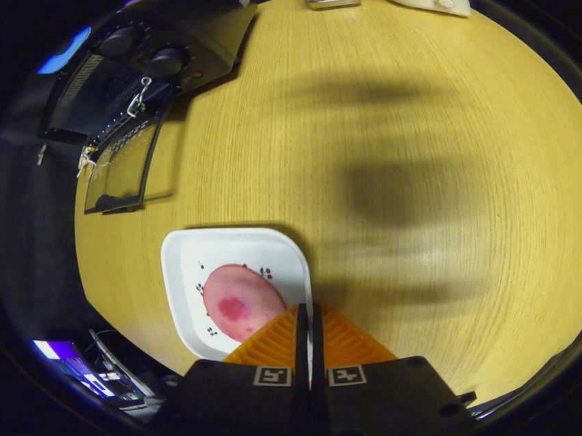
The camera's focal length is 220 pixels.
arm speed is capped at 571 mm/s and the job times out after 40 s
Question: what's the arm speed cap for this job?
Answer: 571 mm/s

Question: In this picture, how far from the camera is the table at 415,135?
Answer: The table at 415,135 is at a depth of 14 cm.

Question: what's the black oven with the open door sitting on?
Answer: the table

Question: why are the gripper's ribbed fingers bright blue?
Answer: they're orange, not blue

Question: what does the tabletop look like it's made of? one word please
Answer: wood

